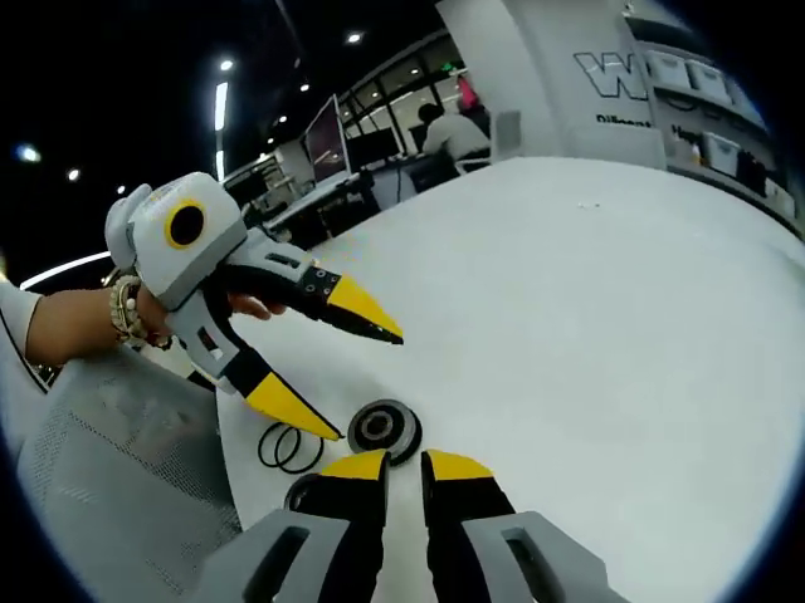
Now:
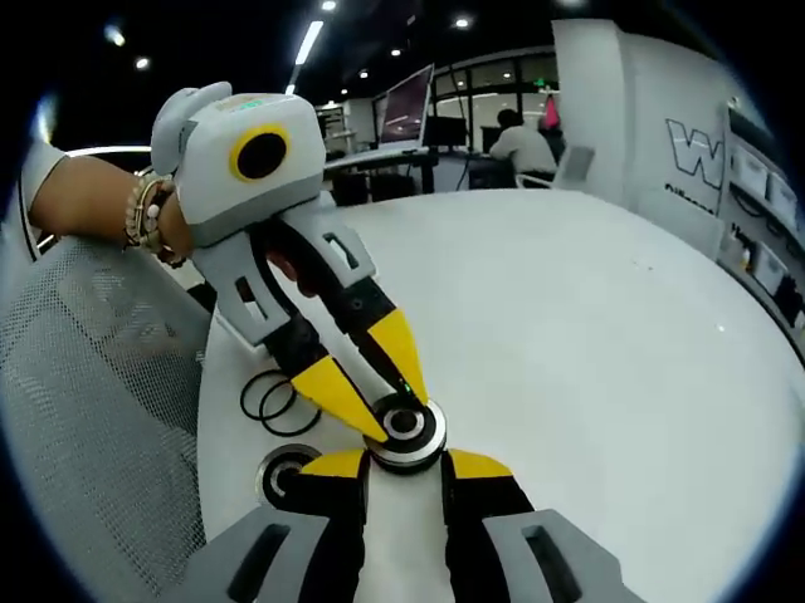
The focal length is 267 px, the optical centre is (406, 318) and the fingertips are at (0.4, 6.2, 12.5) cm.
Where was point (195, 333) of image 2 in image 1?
[206, 414]
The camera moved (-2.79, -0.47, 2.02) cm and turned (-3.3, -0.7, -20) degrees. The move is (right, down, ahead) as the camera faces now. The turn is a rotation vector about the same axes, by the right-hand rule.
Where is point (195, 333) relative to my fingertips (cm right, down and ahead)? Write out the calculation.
Same point in image 1: (206, 414)
Lens distortion: too large to triangulate
Estimated depth ≈ 21.5 cm
Right of the camera ≈ -22.0 cm
Down from the camera ≈ 1.5 cm
From the fingertips = (right, down, depth) - fingertips = (-22.0, 1.5, 21.5) - (0.4, 6.2, 12.5) = (-22.4, -4.7, 9.0) cm
Between the fingers? no
